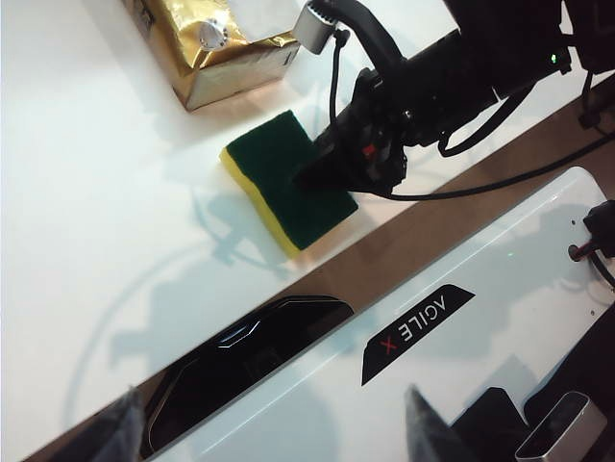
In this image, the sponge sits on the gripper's left.
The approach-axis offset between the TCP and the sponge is 26.8 centimeters.
